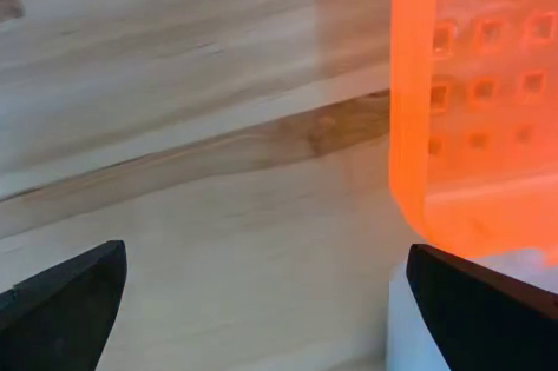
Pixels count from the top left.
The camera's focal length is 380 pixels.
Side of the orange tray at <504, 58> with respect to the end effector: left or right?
right
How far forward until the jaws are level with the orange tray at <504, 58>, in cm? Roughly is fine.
about 3cm
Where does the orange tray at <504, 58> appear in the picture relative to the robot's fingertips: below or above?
above
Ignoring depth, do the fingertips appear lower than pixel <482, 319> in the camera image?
no
